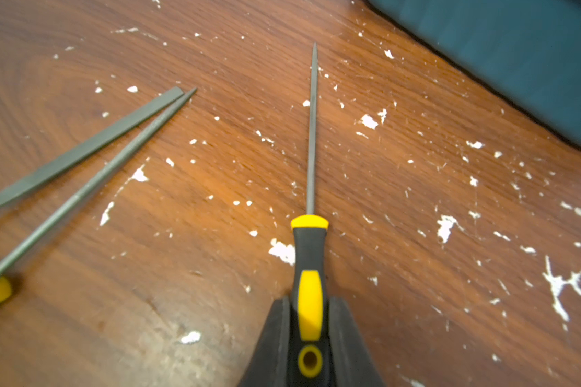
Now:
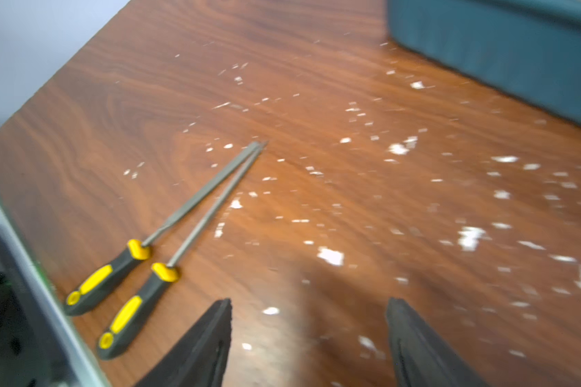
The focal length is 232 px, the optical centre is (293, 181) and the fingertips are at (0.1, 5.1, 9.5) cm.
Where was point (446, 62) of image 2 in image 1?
[421, 33]
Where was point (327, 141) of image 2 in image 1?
[282, 101]
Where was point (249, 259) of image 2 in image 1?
[156, 259]
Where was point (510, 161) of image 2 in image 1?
[479, 147]
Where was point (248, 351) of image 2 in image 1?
out of view
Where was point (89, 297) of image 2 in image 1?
out of view
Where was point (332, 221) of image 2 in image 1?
[287, 204]
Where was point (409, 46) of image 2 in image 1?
[383, 8]
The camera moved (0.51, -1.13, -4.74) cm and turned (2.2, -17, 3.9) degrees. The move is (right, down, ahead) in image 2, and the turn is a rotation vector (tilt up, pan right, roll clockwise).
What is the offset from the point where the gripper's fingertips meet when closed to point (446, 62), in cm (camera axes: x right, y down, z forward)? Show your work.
Same point in image 1: (421, 33)
Lens distortion: small
Corrected for the turn = (421, 33) rotated by (-2.2, 17, -3.9) degrees = (512, -1)
Shift in x = 512 - 446 = 66 px
Pixels from centre = 512 - 293 = 219 px
Depth = (focal length × move right - pixels from centre × move ahead) / shift = (232 × 0.51 - 219 × (-4.74)) / 66 = (118.32 - (-1038.06)) / 66 = 1156.38 / 66 = 17.5 cm
Right of the camera ≈ 11.6 cm
Down from the camera ≈ -8.4 cm
From the fingertips = (right, down, depth) - fingertips = (11.6, -8.4, 17.5) - (0.1, 5.1, 9.5) = (11.5, -13.5, 8.0) cm
Between the fingers? no
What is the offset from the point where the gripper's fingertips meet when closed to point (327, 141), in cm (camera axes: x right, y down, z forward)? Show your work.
Same point in image 1: (282, 101)
Lens distortion: small
Corrected for the turn = (282, 101) rotated by (-2.2, 17, -3.9) degrees = (346, 107)
Shift in y = 107 - 141 = -34 px
Pixels from centre = 107 - 181 = -74 px
Depth = (focal length × move down - pixels from centre × move ahead) / shift = (232 × (-1.13) - (-74) × (-4.74)) / (-34) = (-262.16 - 350.76) / (-34) = -612.92 / (-34) = 18.0 cm
Right of the camera ≈ 2.6 cm
Down from the camera ≈ -2.9 cm
From the fingertips = (right, down, depth) - fingertips = (2.6, -2.9, 18.0) - (0.1, 5.1, 9.5) = (2.5, -8.0, 8.5) cm
Between the fingers? no
